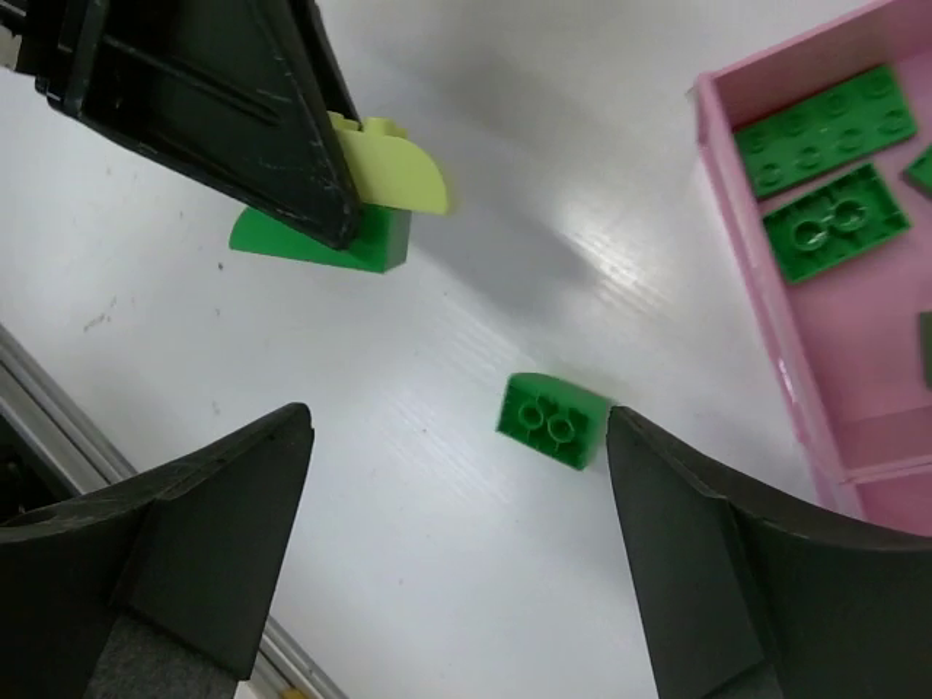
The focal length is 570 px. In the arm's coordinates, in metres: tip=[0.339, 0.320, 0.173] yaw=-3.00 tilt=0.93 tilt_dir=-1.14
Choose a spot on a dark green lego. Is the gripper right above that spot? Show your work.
Dark green lego: pixel (551, 415)
Where the gripper would land: (570, 387)
Error right in the image ≈ -0.006 m
Error up in the image ≈ -0.012 m
Image right, in the arm's axes = (cos(yaw), sin(yaw)) = (cos(-3.00), sin(-3.00)) = (-0.990, -0.141)
Image up, in the arm's axes = (-sin(yaw), cos(yaw)) = (0.141, -0.990)
Move = error right · image right + error up · image up = -0.006 · (-0.990, -0.141) + (-0.012) · (0.141, -0.990) = (0.004, 0.013) m
Goal = tip + move = (0.339, 0.320) + (0.004, 0.013) = (0.343, 0.333) m
Length of the move = √(0.004² + 0.013²) = 0.014 m
Lined up (within 0.02 m)? 0.014 < 0.02, so yes
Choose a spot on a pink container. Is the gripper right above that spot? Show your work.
Pink container: pixel (839, 331)
Where the gripper would land: (570, 387)
Error right in the image ≈ 0.116 m
Error up in the image ≈ 0.027 m
Image right, in the arm's axes = (cos(yaw), sin(yaw)) = (cos(-3.00), sin(-3.00)) = (-0.990, -0.141)
Image up, in the arm's axes = (-sin(yaw), cos(yaw)) = (0.141, -0.990)
Move = error right · image right + error up · image up = 0.116 · (-0.990, -0.141) + 0.027 · (0.141, -0.990) = (-0.111, -0.043) m
Goal = tip + move = (0.339, 0.320) + (-0.111, -0.043) = (0.228, 0.277) m
Length of the move = √((-0.111)² + (-0.043)²) = 0.119 m
Lined up (within 0.02 m)? 0.119 ≥ 0.02, so no
